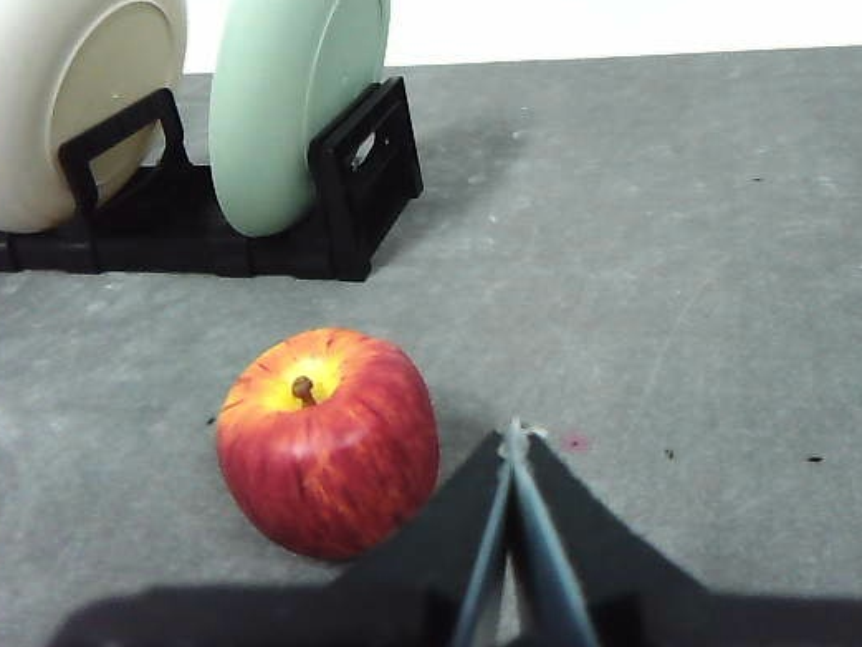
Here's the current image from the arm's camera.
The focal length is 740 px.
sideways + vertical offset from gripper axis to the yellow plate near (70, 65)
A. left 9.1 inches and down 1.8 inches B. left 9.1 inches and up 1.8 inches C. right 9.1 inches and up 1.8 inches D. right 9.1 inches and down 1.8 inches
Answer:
B
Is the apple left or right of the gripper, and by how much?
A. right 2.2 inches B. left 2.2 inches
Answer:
B
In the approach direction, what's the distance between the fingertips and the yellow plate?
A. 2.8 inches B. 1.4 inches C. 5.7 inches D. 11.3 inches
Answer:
D
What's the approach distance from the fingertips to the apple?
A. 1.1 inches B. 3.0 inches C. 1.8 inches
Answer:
B
